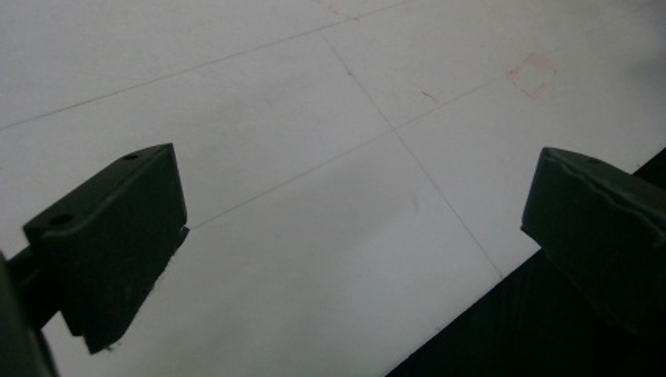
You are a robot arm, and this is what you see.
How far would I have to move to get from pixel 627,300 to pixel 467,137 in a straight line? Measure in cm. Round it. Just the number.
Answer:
18
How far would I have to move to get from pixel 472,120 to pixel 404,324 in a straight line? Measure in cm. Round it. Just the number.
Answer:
14
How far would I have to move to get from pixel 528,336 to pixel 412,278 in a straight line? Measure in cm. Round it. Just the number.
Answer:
7
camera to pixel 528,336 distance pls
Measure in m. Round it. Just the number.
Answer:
0.18
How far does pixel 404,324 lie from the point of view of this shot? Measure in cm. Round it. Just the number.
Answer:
17
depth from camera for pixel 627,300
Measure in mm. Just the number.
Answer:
61
